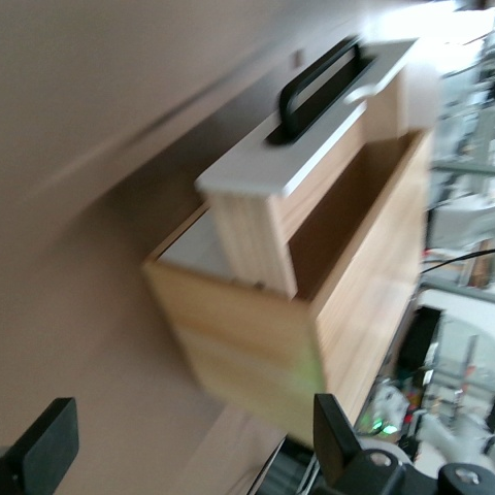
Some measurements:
**What is the projected distance from the fingertips to the drawer at (302, 155) along the approach direction?**
5.6 in

**Tell me how to nudge the arm so it's aiming right at the drawer at (302, 155).**
right 2.7 in / up 4.8 in

